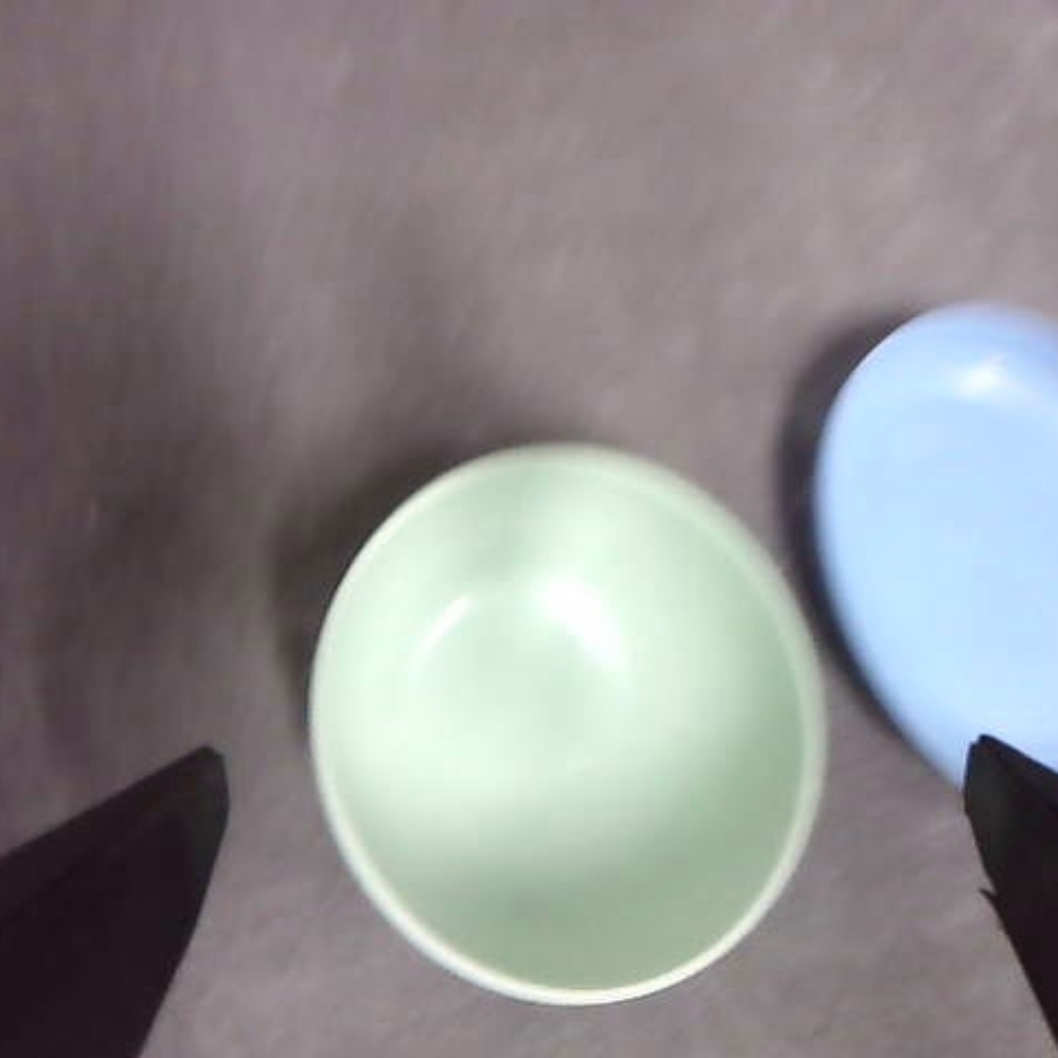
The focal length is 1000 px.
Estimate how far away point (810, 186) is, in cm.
42.1
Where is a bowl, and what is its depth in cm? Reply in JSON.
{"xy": [565, 724], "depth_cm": 30.4}
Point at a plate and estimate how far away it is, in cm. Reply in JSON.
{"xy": [1028, 554], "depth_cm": 40.0}
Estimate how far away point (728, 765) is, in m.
0.293
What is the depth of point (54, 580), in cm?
26.3
